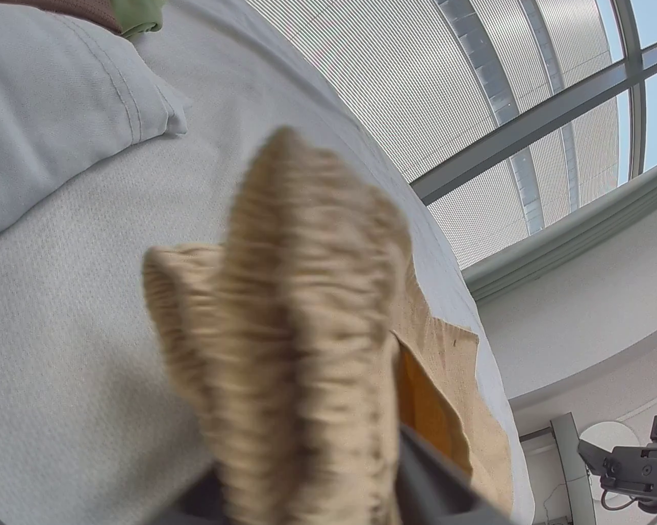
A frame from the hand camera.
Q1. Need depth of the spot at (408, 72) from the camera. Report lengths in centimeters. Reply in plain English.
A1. In camera coordinates, the spot at (408, 72) has a depth of 99.6 centimeters.

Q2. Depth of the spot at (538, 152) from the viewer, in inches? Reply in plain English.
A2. The depth of the spot at (538, 152) is 46.0 inches.

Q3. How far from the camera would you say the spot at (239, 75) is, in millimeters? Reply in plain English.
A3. Along the camera's viewing axis, the spot at (239, 75) is 241 millimeters out.

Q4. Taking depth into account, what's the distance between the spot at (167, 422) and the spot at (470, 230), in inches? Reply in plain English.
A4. Between the spot at (167, 422) and the spot at (470, 230), the distance is 70.3 inches.

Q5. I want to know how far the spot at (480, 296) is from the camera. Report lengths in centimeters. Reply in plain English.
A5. The spot at (480, 296) is at a depth of 181.1 centimeters.

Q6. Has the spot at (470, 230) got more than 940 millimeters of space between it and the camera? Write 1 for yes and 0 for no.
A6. 1

